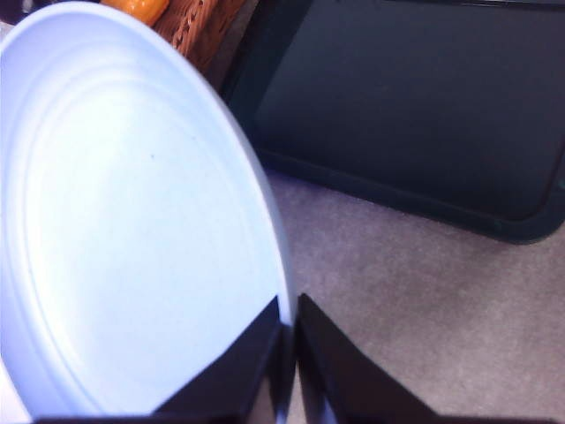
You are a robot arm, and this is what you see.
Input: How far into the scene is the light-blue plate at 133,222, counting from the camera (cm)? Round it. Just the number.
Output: 16
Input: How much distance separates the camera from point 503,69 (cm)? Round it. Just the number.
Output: 26
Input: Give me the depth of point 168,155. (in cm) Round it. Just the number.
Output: 15
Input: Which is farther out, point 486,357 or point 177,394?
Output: point 486,357
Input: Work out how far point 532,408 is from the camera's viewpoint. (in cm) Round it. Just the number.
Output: 21
